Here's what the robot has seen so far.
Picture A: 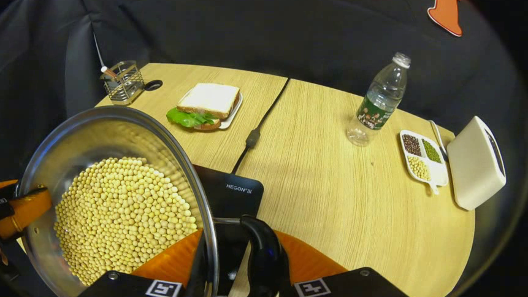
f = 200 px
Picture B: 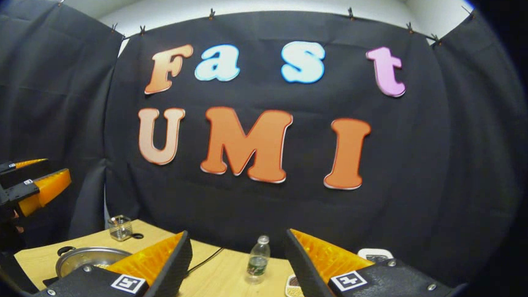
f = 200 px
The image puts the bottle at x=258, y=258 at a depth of 19.8in.
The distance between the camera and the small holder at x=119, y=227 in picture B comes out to 24.2in.
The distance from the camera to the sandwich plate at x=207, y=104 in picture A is 14.9in.
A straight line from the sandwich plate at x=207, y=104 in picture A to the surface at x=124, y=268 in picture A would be 13.8in long.
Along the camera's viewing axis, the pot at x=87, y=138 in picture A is 6.4in out.
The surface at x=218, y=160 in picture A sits 14.4in from the camera.
